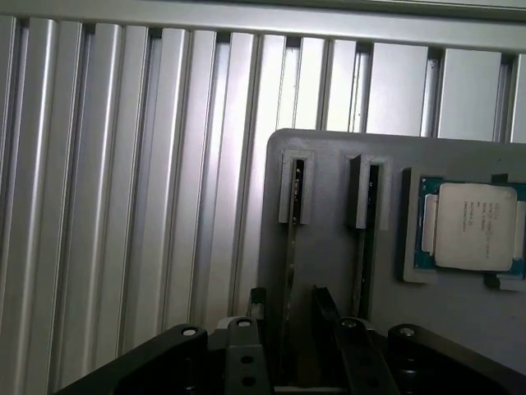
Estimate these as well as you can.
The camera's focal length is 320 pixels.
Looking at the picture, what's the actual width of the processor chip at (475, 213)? It's about 3.7cm across.
